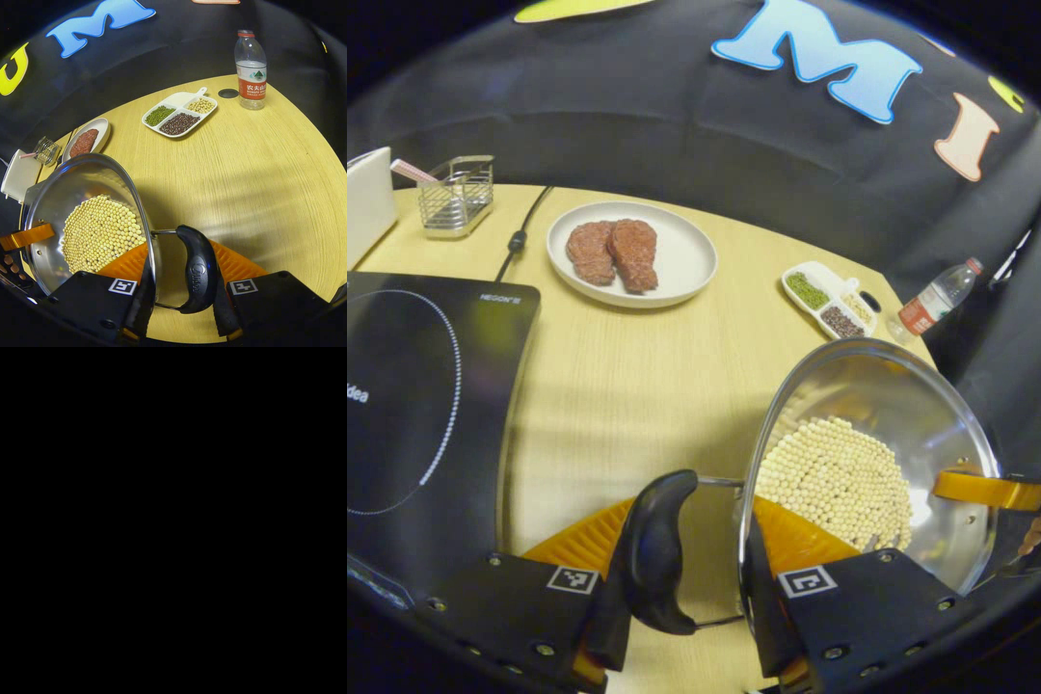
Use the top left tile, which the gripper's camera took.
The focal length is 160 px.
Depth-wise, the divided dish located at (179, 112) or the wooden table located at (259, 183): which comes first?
The wooden table
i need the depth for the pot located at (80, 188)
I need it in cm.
21.9 centimeters
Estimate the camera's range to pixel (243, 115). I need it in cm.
28.3 centimeters
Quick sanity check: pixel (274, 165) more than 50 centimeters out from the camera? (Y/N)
N
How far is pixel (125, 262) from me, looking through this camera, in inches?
3.6 inches
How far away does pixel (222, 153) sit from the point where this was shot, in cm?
25.3 centimeters
